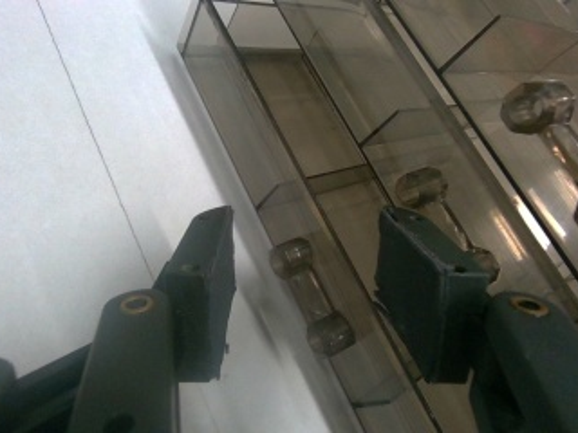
Input: How far away does pixel (421, 320) sit from the point where this was shot?
Output: Depth: 0.08 meters.
Input: How far away does pixel (127, 168) sit from the point where this was shot?
Output: Depth: 0.13 meters.
Input: How far away does pixel (286, 91) sit from the point where this was shot?
Output: Depth: 0.16 meters.
